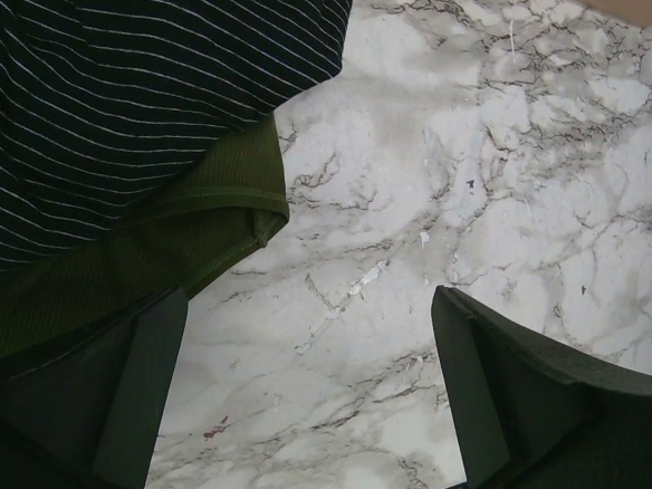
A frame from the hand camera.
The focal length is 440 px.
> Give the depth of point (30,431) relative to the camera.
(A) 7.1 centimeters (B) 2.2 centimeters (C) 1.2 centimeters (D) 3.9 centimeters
A
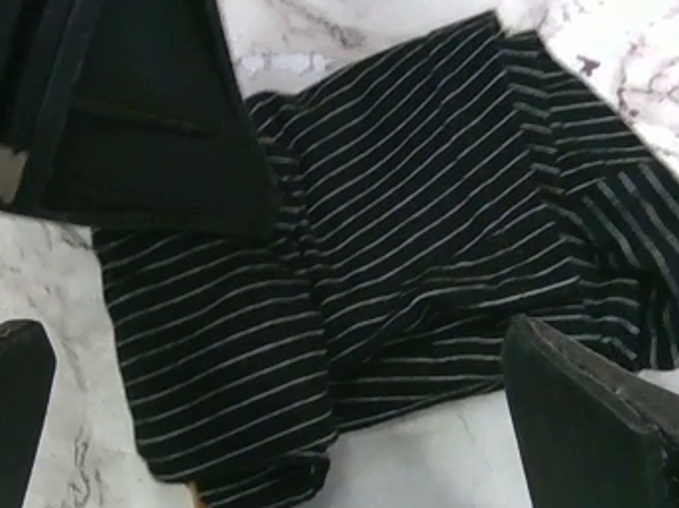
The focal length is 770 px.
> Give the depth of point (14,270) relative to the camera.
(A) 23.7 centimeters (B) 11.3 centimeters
A
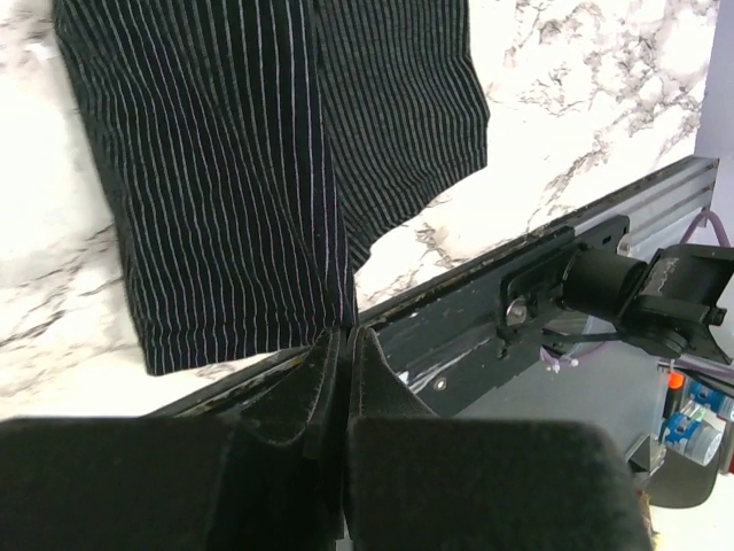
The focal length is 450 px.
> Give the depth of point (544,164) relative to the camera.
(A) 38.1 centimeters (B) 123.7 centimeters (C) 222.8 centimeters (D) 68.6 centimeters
A
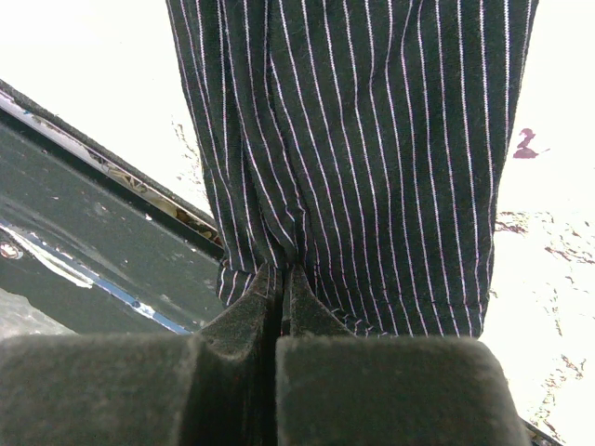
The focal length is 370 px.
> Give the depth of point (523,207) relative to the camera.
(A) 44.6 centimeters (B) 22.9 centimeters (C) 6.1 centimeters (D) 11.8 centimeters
D
